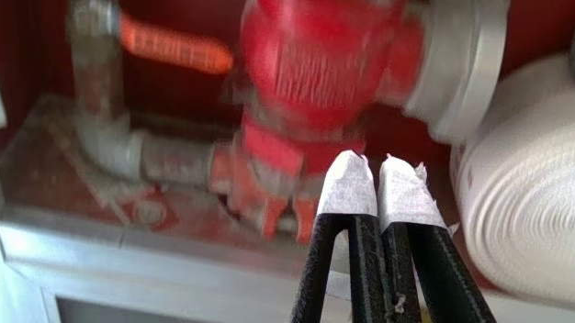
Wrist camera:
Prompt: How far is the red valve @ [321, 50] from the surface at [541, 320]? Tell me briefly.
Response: Estimated: 10.5 inches.

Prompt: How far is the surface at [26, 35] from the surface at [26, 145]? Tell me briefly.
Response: Estimated: 3.6 inches.

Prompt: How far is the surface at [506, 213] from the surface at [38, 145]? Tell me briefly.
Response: Estimated: 15.1 inches.

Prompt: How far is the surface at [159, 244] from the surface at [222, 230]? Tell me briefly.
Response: Estimated: 2.1 inches.

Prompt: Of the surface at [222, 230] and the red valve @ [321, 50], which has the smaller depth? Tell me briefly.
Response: The red valve @ [321, 50], I think.

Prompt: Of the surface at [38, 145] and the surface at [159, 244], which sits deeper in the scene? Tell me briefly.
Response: The surface at [38, 145] is more distant.

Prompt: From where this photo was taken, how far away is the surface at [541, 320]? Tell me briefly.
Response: That's 17.2 inches.

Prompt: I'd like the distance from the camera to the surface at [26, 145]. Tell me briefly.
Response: 20.4 inches from the camera.

